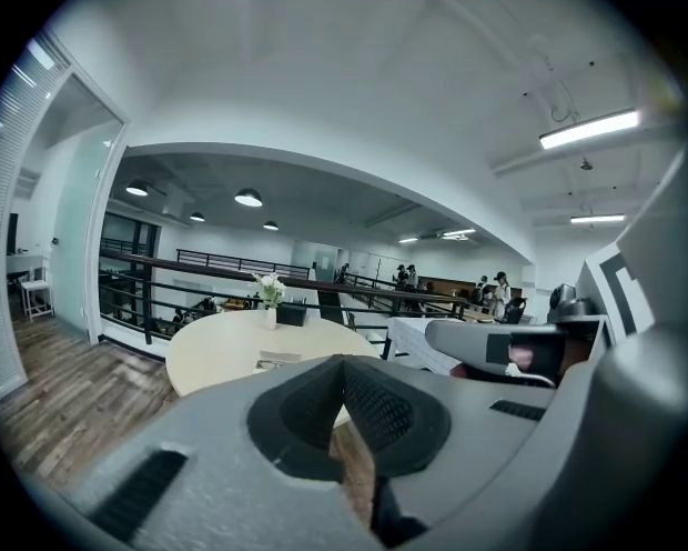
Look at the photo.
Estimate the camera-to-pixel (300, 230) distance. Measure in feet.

18.9 ft

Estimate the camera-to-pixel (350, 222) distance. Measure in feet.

20.8 ft

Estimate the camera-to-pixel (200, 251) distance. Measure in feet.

16.1 ft

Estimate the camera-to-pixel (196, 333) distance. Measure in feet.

2.0 ft

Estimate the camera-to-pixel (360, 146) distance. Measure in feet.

4.7 ft

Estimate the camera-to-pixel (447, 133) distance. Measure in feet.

5.7 ft

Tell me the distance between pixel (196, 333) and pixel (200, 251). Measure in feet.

20.8 ft

